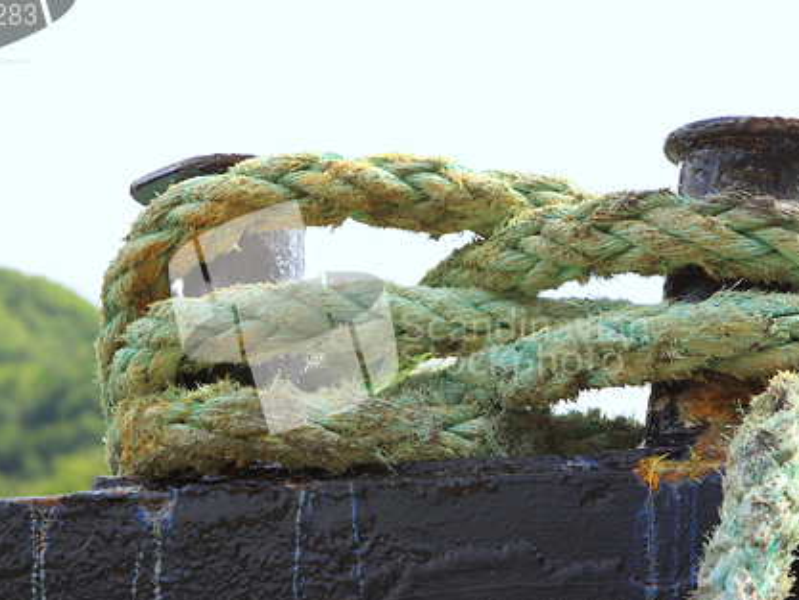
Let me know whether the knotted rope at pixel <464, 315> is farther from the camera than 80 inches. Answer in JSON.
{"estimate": false}
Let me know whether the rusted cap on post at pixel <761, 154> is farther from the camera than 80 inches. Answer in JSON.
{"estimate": false}
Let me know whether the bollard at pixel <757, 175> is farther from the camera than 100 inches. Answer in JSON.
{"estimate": false}
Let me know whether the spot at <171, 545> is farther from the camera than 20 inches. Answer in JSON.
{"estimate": true}
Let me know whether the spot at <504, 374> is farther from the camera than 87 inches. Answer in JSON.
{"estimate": false}
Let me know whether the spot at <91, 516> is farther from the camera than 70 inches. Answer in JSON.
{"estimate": false}
